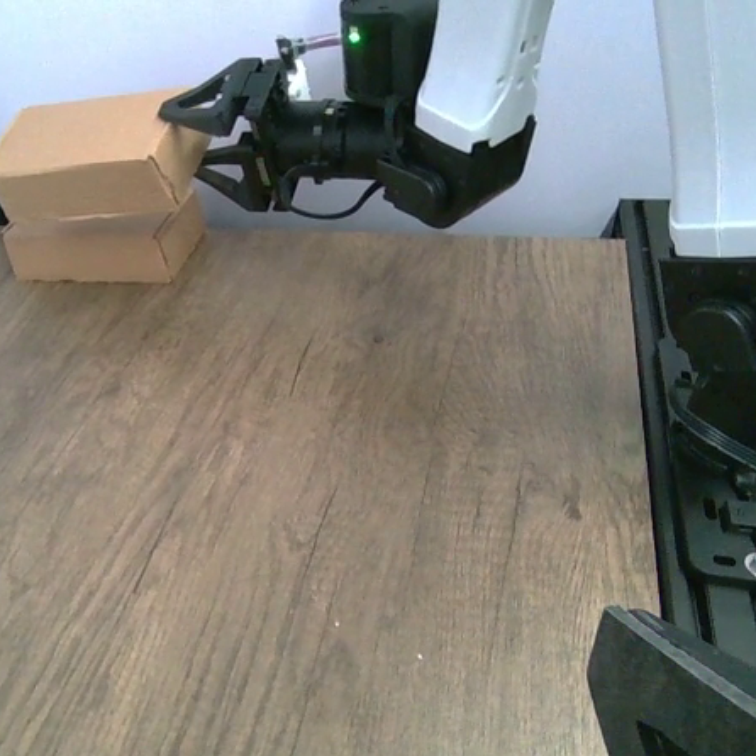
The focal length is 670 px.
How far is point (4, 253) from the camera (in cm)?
75.1
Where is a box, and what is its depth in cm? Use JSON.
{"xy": [94, 156], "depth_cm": 53.2}
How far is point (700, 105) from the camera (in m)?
0.305
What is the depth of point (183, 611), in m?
0.401
